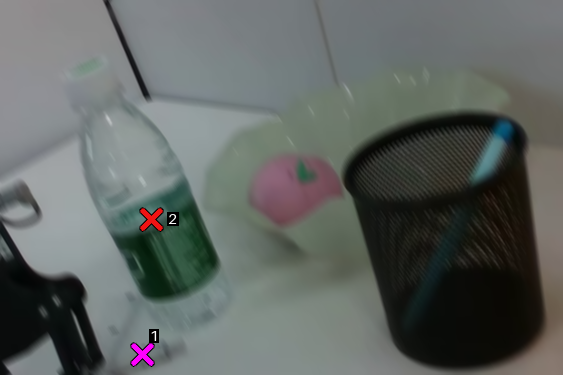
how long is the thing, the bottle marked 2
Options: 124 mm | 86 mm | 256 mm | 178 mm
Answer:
178 mm
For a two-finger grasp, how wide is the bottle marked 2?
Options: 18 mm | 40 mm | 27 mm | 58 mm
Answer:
58 mm
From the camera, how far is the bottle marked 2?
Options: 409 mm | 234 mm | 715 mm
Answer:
409 mm
